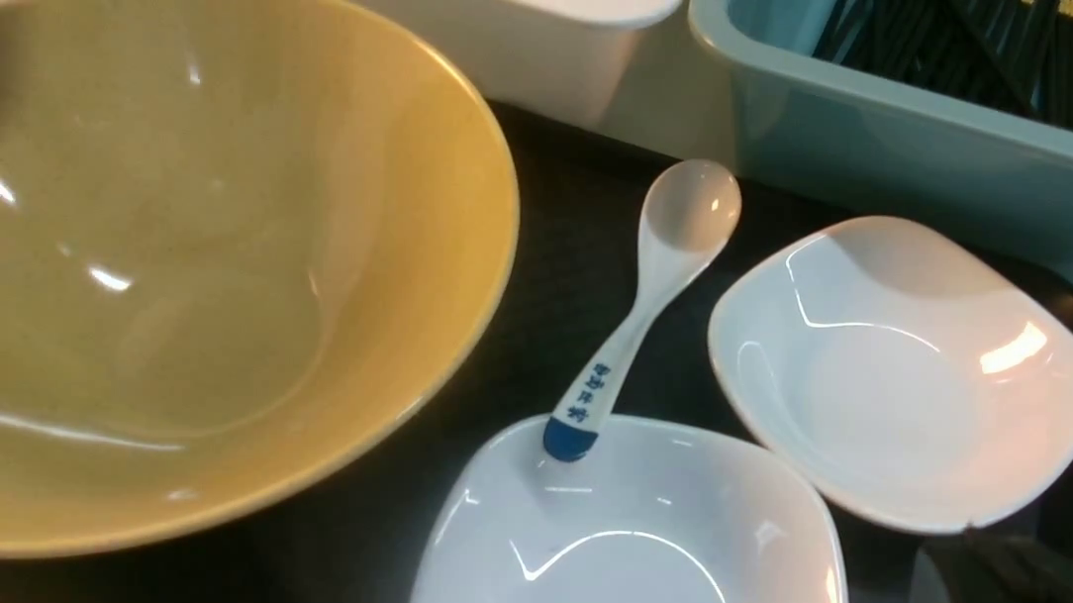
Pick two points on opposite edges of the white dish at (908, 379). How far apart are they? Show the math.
True size ≈ 13.0 cm
Edges: (766, 260), (1041, 492)
Size in the image = sqrt((1041 - 766)^2 + (492 - 260)^2) = 360 px
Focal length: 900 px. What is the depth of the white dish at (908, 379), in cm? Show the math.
Distance = focal length * true size / size in the image = 900 * 13.0 / 360 = 32.5 cm
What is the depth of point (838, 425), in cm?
34.0
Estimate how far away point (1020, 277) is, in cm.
38.3
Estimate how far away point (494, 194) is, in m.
0.29
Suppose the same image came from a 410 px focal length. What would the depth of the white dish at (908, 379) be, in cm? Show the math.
Distance = focal length * true size / size in the image = 410 * 13.0 / 360 = 14.8 cm
